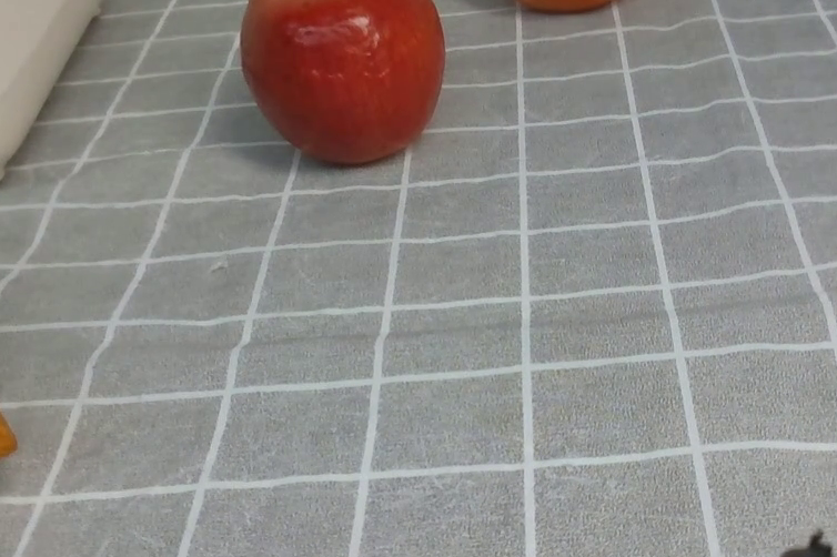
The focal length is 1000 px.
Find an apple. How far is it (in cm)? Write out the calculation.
Location: (343, 33)
Edges: (241, 62), (444, 62)
Apparent span = 444 - 241 = 203 px
Physical span ≈ 7.9 cm
Depth = focal length × physical span / apparent span = 1000 × 7.9 / 203 = 38.9 cm
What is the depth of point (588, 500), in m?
0.282
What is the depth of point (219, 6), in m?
0.565
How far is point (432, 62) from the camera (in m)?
0.402
